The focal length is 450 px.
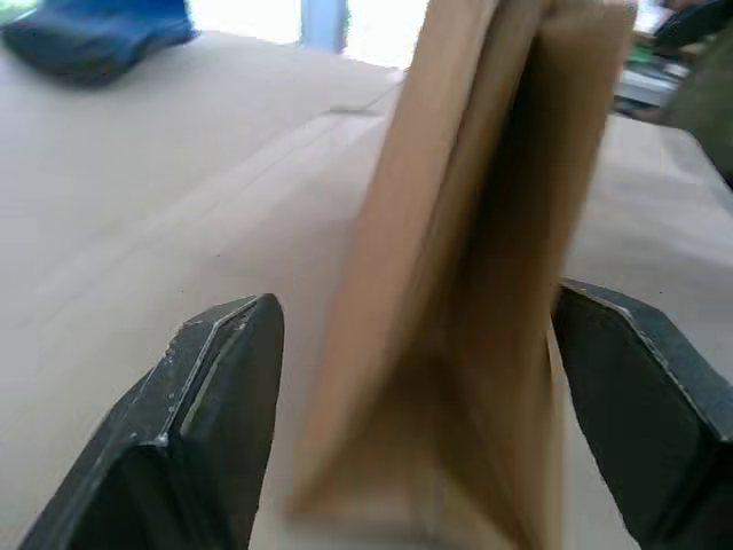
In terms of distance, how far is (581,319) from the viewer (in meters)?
0.084

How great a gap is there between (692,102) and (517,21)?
0.931m

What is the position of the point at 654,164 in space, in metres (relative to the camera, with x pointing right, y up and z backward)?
(0.314, 0.119, -0.492)

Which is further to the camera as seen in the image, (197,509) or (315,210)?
(315,210)

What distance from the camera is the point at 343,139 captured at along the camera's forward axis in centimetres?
42.4

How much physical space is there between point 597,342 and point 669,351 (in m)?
0.014

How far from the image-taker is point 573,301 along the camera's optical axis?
86 mm

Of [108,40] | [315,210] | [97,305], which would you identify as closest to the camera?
[97,305]

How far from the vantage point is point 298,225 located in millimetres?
291

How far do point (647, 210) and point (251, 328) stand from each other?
0.410m

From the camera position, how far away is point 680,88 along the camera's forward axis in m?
0.836

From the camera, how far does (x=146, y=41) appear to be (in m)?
0.477

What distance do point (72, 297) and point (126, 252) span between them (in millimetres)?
41

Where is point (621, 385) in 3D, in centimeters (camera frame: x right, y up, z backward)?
(4.1, -1.8, -7.2)

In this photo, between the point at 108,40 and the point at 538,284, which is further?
the point at 108,40

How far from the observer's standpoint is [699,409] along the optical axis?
0.058 metres

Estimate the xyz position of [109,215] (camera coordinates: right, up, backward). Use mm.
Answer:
(-157, 34, -272)

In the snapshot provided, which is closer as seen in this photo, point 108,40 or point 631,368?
point 631,368

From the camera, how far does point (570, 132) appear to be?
0.077m

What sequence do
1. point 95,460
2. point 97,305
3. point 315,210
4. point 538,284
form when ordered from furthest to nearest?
point 315,210 > point 97,305 > point 538,284 > point 95,460

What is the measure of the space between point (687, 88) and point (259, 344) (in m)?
1.009

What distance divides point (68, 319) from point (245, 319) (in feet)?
0.542

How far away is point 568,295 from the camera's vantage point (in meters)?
0.087
